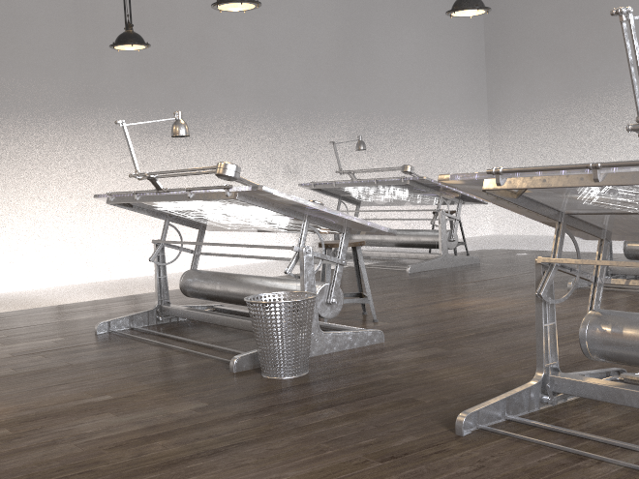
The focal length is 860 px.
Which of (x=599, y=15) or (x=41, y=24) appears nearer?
(x=41, y=24)

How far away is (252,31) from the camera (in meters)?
10.1

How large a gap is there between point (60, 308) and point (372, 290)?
2560 millimetres

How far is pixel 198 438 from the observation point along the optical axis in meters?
3.13

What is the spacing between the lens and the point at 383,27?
11.4 m

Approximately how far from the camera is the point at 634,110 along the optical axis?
1070 cm

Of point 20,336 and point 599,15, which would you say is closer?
point 20,336

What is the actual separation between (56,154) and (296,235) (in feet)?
10.3

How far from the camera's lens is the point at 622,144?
35.7 ft

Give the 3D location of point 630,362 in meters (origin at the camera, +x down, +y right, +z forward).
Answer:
(0.45, 1.13, 3.13)

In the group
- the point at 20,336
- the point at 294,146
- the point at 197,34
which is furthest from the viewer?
the point at 294,146

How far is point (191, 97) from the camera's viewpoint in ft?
31.8

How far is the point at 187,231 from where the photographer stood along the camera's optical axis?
31.8ft

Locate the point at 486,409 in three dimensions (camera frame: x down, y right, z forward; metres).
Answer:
(0.61, 0.60, 3.10)

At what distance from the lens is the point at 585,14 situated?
36.6 ft

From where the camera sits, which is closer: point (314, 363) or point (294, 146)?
point (314, 363)

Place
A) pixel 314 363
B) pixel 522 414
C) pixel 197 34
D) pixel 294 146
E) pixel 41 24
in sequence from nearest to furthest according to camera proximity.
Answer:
1. pixel 522 414
2. pixel 314 363
3. pixel 41 24
4. pixel 197 34
5. pixel 294 146

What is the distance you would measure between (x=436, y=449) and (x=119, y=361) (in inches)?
91.2

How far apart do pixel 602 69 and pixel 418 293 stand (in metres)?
5.80

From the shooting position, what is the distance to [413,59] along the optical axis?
38.5 ft

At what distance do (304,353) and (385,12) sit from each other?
8219 mm

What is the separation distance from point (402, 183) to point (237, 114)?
105 inches

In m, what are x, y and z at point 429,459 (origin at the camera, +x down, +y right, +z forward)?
(0.71, 0.35, 2.77)
